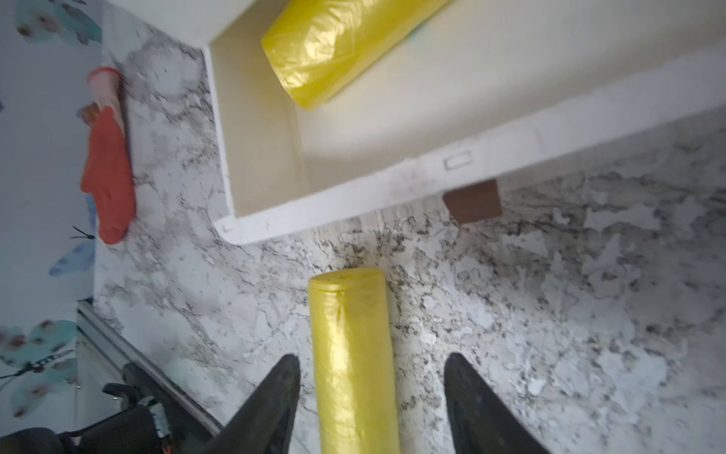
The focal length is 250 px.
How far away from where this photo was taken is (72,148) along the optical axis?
0.413 metres

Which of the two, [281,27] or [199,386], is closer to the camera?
[281,27]

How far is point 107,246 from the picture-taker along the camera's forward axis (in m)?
0.391

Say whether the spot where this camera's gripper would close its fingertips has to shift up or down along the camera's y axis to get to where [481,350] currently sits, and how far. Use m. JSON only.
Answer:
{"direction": "down", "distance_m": 0.019}

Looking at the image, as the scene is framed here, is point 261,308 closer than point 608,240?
No

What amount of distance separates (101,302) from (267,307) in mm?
376

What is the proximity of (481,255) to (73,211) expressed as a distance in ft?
2.044

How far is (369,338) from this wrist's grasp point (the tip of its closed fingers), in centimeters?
5.3

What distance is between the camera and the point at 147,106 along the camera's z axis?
326mm

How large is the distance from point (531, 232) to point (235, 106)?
183mm

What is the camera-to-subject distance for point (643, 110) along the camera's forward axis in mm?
65

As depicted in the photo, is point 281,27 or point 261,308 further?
point 261,308

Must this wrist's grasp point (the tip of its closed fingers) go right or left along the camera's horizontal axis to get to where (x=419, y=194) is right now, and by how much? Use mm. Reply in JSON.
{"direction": "right", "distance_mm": 19}

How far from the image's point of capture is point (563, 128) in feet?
0.238

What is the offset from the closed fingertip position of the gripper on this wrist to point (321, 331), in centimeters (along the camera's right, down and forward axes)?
(-2.6, 0.7, 5.3)

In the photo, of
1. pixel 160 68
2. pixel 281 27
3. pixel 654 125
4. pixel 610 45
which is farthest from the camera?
pixel 160 68

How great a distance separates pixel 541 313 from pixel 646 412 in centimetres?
5.6

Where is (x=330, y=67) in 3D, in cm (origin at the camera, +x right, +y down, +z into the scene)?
(-2.1, -9.1, 15.7)

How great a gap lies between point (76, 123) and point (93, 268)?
0.759ft

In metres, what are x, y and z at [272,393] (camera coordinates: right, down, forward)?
(-0.027, 0.045, 0.073)

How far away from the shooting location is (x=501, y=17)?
143 mm

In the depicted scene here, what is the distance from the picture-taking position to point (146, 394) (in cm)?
32.0

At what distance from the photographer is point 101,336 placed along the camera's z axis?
1.314 feet

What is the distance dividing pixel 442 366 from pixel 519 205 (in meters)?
0.103

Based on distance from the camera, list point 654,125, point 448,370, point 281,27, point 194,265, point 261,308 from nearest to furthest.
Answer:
point 654,125
point 448,370
point 281,27
point 261,308
point 194,265

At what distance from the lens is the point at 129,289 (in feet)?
1.188

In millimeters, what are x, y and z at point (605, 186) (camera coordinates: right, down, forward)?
(119, -18, 125)
